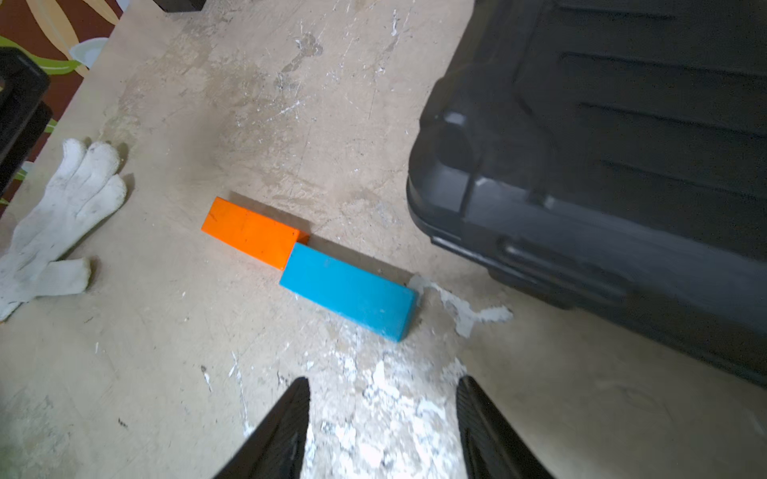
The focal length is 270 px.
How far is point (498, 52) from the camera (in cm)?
10.3
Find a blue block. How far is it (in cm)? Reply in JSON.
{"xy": [355, 293], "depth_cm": 16.4}
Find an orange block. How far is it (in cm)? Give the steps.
Position in the image: (265, 238)
Opposite edges: (245, 252), (263, 216)
Span in pixels = sqrt((263 - 245)^2 + (252 - 216)^2) = 40 px
True span: about 2.8 cm
Depth = focal length * true span / span in pixels = 270 * 2.8 / 40 = 18.9 cm
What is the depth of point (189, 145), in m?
0.270
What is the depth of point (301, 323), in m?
0.187
